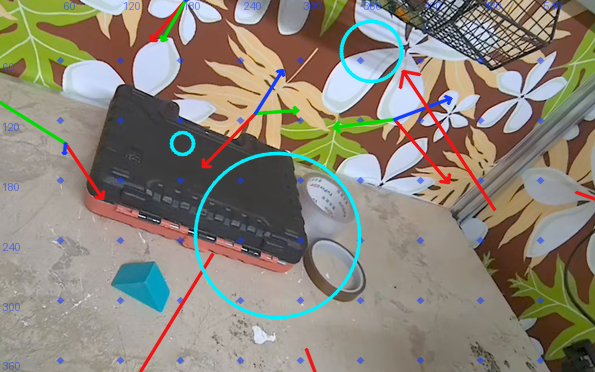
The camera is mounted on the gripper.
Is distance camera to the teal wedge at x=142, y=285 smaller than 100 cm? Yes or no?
yes
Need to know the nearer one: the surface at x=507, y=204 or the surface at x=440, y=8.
surface at x=440, y=8
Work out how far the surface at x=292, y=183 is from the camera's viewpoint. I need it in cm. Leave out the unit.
60.2
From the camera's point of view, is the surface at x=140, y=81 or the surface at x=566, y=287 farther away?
surface at x=566, y=287
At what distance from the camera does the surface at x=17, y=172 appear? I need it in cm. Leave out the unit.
42.9
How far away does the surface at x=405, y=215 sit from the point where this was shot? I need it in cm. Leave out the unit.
85.7
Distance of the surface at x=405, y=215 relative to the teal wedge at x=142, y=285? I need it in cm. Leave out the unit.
57.7
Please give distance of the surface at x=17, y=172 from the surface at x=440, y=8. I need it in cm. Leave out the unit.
57.7
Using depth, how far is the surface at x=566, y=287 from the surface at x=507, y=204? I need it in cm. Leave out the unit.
19.0
